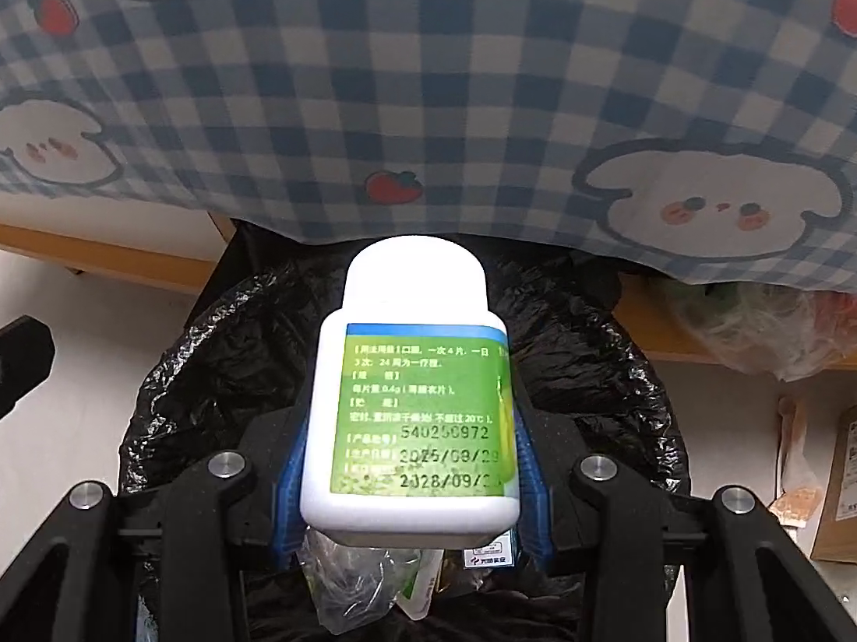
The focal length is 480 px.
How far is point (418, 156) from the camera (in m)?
0.175
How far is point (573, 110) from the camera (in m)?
0.145
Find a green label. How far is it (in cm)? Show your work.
Pixel: (425, 412)
Edge pixels: (338, 409), (512, 413)
Size in pixels = sqrt((512 - 338)^2 + (413 - 409)^2) = 174 px
Real size ≈ 3.2 cm
Distance from the camera = focal length * real size / size in pixels = 480 * 3.2 / 174 = 8.8 cm
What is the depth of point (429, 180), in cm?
18.8
